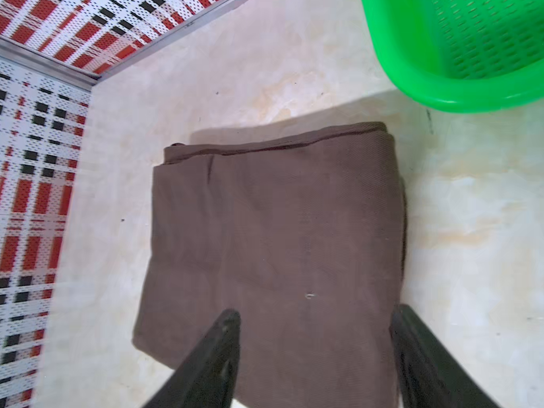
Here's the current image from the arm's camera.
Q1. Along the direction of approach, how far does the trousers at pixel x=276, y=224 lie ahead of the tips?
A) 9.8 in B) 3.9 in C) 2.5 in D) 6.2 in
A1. D)

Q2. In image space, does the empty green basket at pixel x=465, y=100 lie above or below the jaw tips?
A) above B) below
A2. A)

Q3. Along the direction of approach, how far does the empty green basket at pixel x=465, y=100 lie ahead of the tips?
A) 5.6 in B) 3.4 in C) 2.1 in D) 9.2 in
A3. B)

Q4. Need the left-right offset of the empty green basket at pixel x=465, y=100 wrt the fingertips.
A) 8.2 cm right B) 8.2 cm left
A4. A)

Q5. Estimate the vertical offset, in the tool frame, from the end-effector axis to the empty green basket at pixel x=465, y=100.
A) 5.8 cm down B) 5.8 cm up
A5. B)

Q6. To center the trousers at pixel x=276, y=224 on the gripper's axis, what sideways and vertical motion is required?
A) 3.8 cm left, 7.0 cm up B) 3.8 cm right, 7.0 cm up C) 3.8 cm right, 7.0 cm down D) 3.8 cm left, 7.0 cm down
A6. D)

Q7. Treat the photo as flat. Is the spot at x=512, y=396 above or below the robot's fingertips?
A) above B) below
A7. B)

